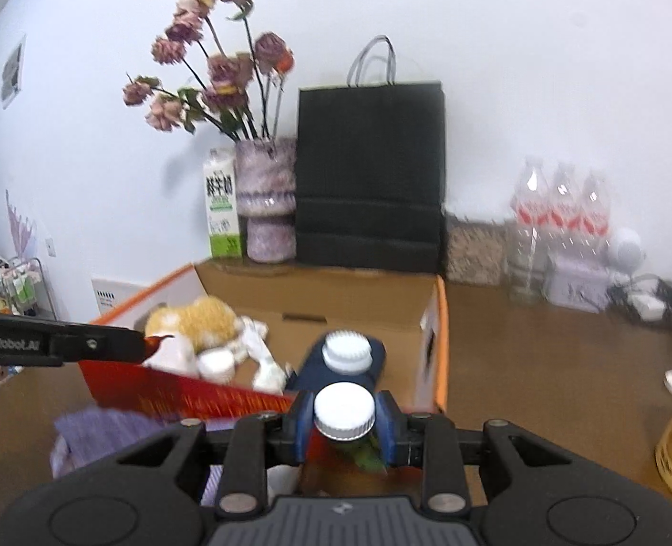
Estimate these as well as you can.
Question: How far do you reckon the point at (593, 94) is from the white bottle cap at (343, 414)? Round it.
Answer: The distance is about 68cm.

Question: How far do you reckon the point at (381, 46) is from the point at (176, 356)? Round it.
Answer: The distance is about 63cm.

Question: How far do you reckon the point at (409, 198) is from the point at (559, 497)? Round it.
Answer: The distance is about 53cm.

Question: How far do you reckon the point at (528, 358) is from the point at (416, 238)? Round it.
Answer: The distance is about 27cm.

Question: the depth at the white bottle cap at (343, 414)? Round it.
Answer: I'd estimate 12cm.

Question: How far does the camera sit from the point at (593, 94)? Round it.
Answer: Somewhere near 45cm.

